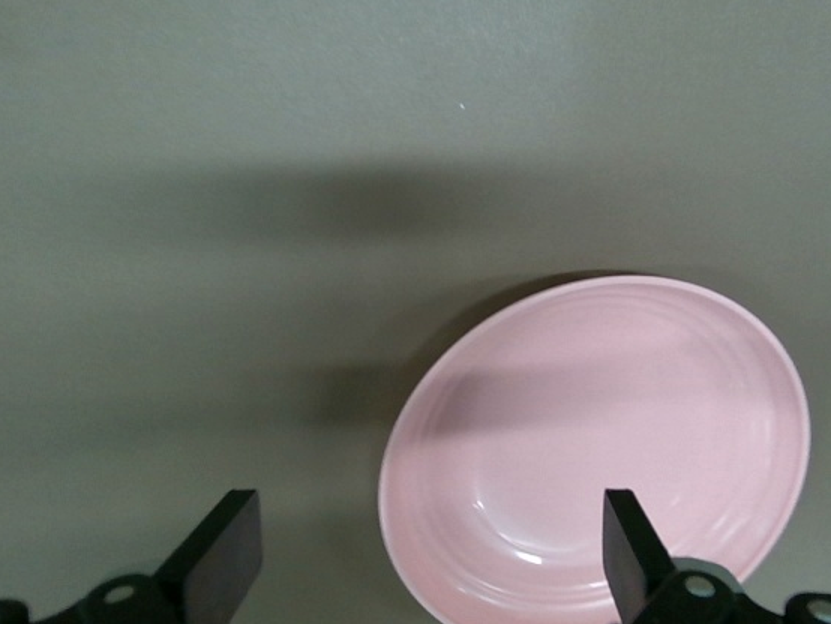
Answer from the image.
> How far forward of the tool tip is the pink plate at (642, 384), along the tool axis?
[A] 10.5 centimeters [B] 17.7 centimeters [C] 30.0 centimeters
A
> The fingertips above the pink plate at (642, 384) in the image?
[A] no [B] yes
A
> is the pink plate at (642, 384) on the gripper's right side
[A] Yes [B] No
A
